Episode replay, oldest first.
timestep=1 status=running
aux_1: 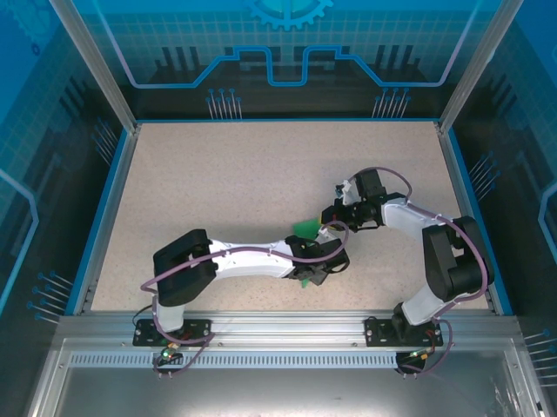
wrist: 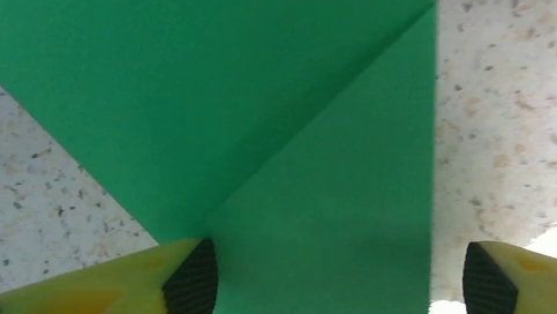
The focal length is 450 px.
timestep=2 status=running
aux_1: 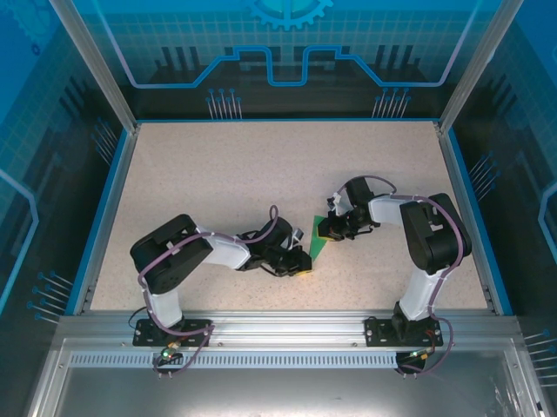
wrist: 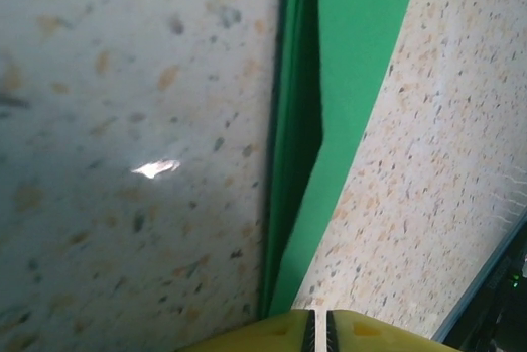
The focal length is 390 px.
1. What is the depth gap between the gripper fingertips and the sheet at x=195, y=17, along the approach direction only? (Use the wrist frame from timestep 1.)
5.2 cm forward.
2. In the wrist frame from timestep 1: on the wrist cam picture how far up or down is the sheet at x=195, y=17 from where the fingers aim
It's 3.6 cm up.
